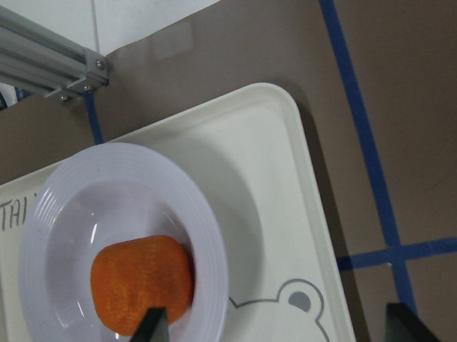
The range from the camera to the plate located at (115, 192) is 31.5 cm.
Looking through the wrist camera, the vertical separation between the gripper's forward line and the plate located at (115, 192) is 3.3 cm up.
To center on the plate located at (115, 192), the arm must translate left.
